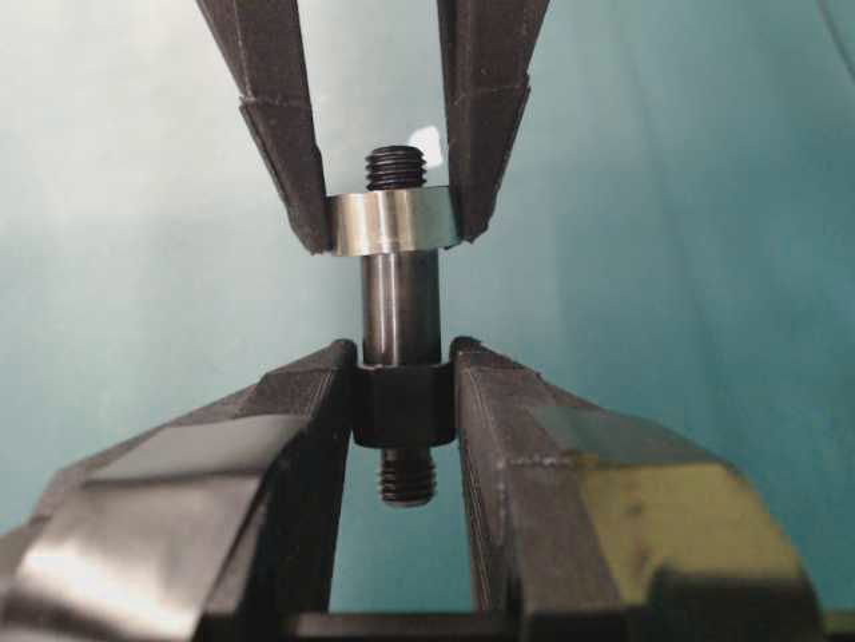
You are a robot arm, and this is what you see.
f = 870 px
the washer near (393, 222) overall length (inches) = 0.9
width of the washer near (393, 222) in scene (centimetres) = 1.1
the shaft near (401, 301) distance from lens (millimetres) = 158
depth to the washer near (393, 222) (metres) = 0.155
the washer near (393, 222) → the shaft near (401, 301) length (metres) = 0.014
